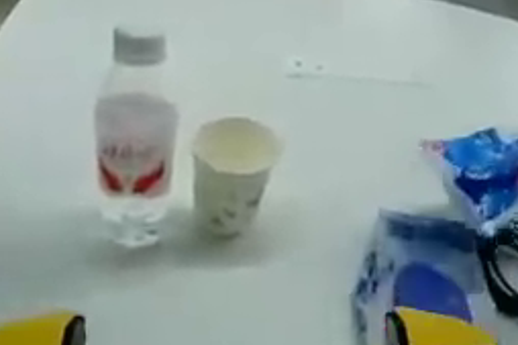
(1) open gripper how much for the bottle?
(1) 5cm (2) 9cm
Solution: (1) 5cm
(2) open gripper how much for the paper cup?
(1) 6cm (2) 3cm (3) 1cm
Solution: (1) 6cm
(3) What size is the paper cup along its longest edge?
(1) 10cm (2) 40cm (3) 82cm (4) 20cm
Solution: (1) 10cm
(4) How far into the scene is the bottle, counting from the camera?
(1) 27cm (2) 3cm (3) 6cm (4) 12cm
Solution: (1) 27cm
